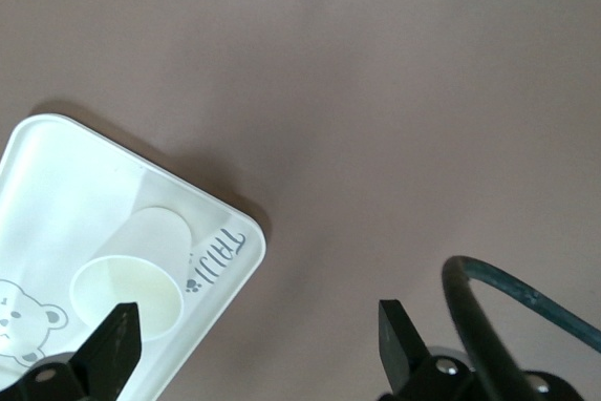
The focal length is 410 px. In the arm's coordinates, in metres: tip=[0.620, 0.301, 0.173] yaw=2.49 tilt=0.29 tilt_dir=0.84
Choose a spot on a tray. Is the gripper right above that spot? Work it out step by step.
Tray: at (69, 193)
Where the gripper would land: (274, 148)
Offset right in the picture ≈ -0.171 m
Offset up in the picture ≈ -0.037 m
Picture right, in the arm's axes = (cos(yaw), sin(yaw)) = (cos(2.49), sin(2.49)) = (-0.795, 0.606)
Picture up, in the arm's axes = (-sin(yaw), cos(yaw)) = (-0.606, -0.795)
Move = offset right × picture right + offset up × picture up = -0.171 × (-0.795, 0.606) + (-0.037) × (-0.606, -0.795) = (0.158, -0.074) m
Target = tip + move = (0.620, 0.301) + (0.158, -0.074) = (0.778, 0.227) m
Length of the move = √(0.158² + (-0.074)²) = 0.174 m
Lined up (within 0.02 m)? 0.174 ≥ 0.02, so no
